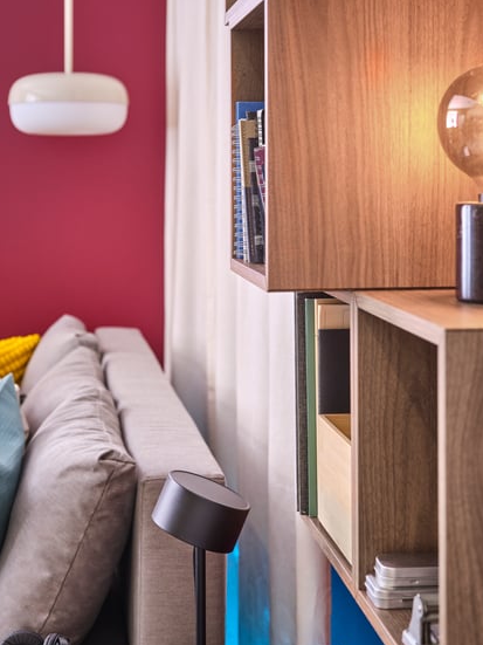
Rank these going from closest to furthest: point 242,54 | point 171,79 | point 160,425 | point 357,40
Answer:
point 357,40 < point 242,54 < point 160,425 < point 171,79

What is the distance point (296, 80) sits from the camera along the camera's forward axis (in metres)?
1.14

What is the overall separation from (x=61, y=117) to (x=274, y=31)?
1803mm

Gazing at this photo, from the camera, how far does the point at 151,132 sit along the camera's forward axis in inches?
145

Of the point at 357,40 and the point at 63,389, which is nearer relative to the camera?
the point at 357,40

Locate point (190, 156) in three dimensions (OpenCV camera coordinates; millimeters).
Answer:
(-144, -466, 3058)

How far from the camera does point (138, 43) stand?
365 cm

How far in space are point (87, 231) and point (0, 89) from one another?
21.4 inches

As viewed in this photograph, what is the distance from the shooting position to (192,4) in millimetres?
2927

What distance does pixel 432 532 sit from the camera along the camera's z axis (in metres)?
1.17

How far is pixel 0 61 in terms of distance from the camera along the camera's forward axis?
3.57 m

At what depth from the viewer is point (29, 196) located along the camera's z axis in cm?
362

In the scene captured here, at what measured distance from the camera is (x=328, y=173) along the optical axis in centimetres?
115

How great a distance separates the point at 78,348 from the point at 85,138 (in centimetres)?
118

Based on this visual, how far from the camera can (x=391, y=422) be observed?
3.75ft

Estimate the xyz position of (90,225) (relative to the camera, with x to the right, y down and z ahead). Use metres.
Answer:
(-0.51, -0.33, 3.66)

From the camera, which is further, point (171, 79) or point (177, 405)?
point (171, 79)

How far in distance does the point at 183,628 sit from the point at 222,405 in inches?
43.8

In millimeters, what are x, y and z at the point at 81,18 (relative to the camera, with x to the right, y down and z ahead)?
(-532, -1009, 3604)

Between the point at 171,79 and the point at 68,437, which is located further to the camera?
the point at 171,79

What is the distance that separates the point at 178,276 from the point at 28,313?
0.75m

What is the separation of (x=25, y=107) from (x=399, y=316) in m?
2.11

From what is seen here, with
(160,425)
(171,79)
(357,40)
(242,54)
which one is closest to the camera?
(357,40)
